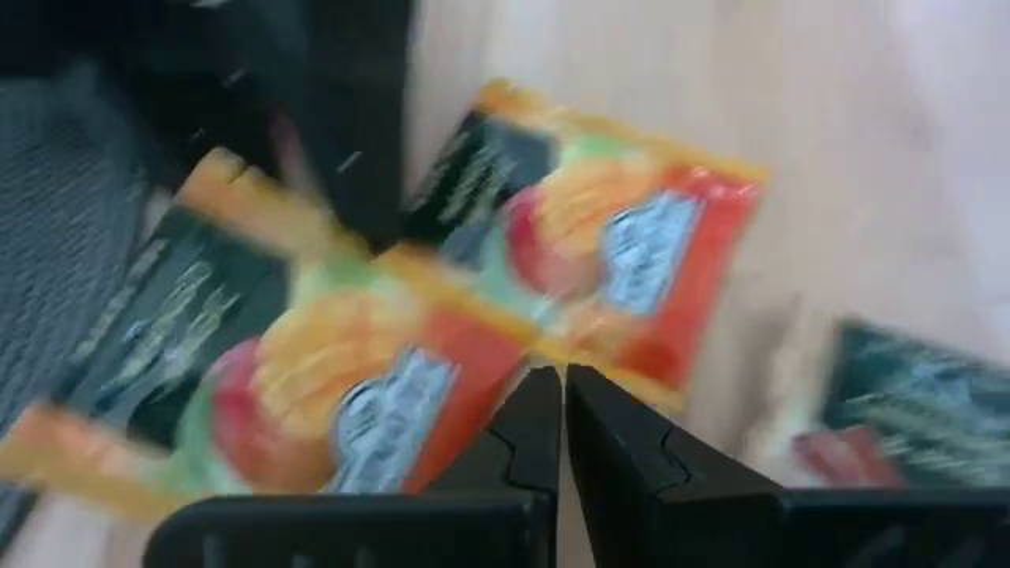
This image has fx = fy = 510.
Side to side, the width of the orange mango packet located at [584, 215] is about 73 mm.
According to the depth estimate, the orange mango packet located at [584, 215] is 119 mm from the camera.
